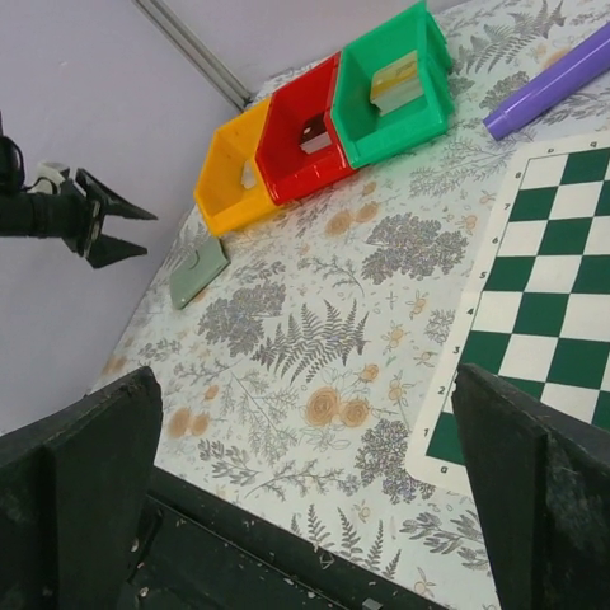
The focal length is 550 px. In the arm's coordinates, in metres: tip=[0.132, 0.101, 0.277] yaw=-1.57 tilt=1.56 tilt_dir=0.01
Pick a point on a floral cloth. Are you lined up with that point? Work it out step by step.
Floral cloth: pixel (291, 359)
Where the gripper would land if it went straight down: (601, 577)
Error right in the image: about -0.238 m
Error up in the image: about 0.250 m
Image right, in the arm's axes = (cos(yaw), sin(yaw)) = (cos(-1.57), sin(-1.57)) = (0.001, -1.000)
Image up, in the arm's axes = (-sin(yaw), cos(yaw)) = (1.000, 0.001)
Move = error right * image right + error up * image up = -0.238 * (0.001, -1.000) + 0.250 * (1.000, 0.001) = (0.250, 0.238) m
Goal = tip + move = (0.132, 0.101) + (0.250, 0.238) = (0.382, 0.339) m
Length of the move = sqrt(0.250^2 + 0.238^2) = 0.345 m
Lined up (within 0.02 m)? 0.345 >= 0.02, so no
